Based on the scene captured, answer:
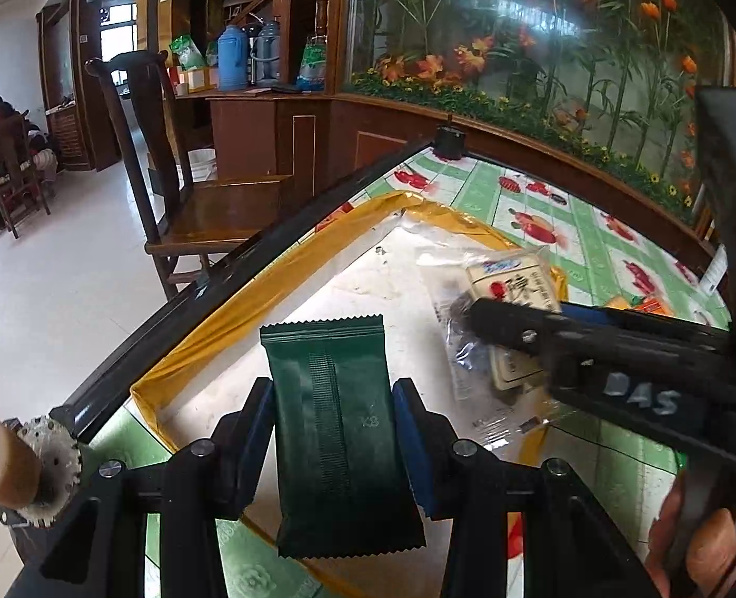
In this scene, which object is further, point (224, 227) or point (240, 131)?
point (240, 131)

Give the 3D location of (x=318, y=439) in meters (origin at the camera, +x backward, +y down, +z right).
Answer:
(-0.101, 0.047, -0.016)

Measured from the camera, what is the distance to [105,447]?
0.126m

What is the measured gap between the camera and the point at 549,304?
0.513ft

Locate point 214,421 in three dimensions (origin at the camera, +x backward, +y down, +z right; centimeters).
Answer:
(-16.0, 7.0, -8.6)

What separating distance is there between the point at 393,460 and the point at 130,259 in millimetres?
1774

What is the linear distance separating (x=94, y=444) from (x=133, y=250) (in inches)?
67.47

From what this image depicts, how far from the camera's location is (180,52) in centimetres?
114.6

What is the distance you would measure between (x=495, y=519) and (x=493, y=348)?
0.352ft

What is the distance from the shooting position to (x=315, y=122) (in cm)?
126.9

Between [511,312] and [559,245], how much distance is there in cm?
33.6

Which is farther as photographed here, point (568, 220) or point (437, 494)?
point (568, 220)

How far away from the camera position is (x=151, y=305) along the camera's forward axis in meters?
1.143

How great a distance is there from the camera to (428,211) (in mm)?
306

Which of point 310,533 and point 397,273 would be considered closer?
point 310,533

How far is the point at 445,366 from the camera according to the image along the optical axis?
0.705ft

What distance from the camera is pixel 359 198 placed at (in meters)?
0.358

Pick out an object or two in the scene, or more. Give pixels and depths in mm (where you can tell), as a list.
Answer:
- wooden chair (222, 211): 857 mm
- brown roll (2, 457)
- yellow-rimmed tray (255, 299): 190 mm
- dark green snack packet (339, 430): 103 mm
